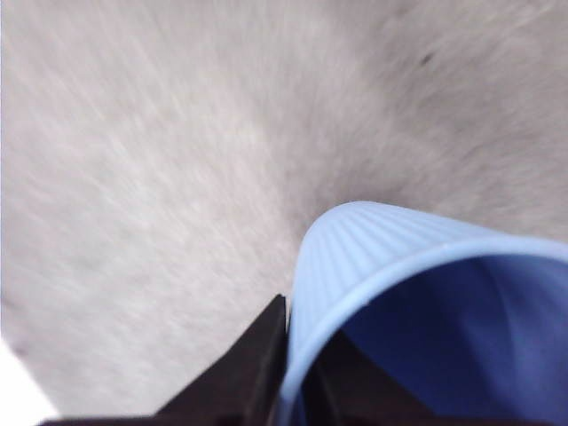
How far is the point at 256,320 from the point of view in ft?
0.343

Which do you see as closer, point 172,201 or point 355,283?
point 355,283

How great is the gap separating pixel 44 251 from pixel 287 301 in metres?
0.124

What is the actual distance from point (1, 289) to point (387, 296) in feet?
0.630

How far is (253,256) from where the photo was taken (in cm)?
19.9

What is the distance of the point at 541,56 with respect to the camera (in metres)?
0.186

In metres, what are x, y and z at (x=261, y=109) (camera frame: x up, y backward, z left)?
(0.049, -0.192, 0.015)

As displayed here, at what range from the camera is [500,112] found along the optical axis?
189mm

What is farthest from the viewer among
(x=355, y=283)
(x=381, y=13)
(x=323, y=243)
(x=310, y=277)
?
(x=381, y=13)

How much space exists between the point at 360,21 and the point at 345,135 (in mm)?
52

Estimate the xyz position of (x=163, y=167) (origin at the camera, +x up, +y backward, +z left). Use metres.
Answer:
(0.022, -0.196, 0.062)

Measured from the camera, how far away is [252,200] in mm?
196

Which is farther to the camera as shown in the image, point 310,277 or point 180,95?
point 180,95

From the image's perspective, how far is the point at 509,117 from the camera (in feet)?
0.620

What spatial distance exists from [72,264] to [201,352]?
78mm

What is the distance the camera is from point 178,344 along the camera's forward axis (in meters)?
0.204

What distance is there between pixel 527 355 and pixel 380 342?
2.16 inches

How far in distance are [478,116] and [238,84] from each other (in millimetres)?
114

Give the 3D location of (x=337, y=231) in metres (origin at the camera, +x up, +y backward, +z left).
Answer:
(-0.007, -0.149, -0.017)

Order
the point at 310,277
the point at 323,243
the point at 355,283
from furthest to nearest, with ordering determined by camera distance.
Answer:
the point at 323,243, the point at 310,277, the point at 355,283

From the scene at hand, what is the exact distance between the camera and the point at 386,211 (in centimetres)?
16.7

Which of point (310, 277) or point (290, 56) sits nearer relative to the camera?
point (310, 277)

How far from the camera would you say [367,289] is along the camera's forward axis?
8.0 centimetres
